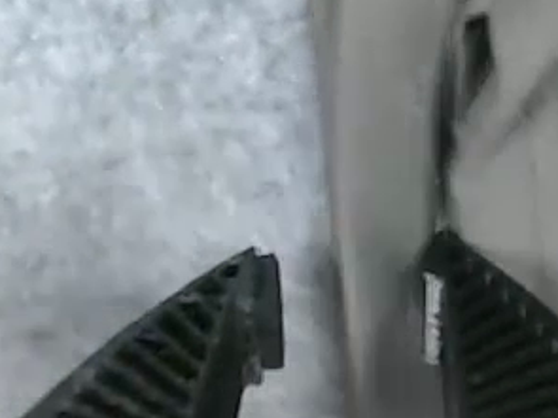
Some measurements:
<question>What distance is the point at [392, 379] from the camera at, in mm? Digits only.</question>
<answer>135</answer>
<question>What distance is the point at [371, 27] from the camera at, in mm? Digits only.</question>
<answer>108</answer>
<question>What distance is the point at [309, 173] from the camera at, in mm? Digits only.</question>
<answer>125</answer>
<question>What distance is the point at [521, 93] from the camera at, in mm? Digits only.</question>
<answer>112</answer>
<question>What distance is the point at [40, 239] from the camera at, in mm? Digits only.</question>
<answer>132</answer>
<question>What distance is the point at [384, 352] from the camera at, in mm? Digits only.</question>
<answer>132</answer>
